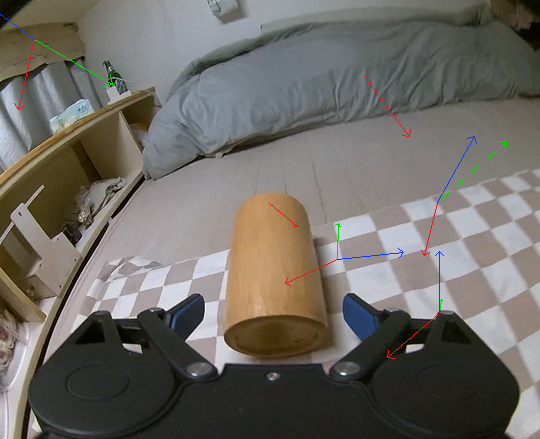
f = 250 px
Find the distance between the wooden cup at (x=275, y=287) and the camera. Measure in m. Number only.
0.149

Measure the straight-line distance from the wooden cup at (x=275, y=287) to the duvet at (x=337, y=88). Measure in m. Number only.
0.742

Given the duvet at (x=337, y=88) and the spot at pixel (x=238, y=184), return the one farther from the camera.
duvet at (x=337, y=88)

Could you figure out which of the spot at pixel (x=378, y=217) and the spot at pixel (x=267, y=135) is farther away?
spot at pixel (x=267, y=135)

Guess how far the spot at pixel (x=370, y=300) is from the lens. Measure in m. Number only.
0.190

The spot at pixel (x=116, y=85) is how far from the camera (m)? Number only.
0.804

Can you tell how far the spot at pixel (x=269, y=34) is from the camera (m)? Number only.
0.802

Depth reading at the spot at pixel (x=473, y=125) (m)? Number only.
0.493

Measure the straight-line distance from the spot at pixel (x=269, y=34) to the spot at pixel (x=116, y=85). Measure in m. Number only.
0.705

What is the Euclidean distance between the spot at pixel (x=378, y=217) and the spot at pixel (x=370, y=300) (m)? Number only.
0.102

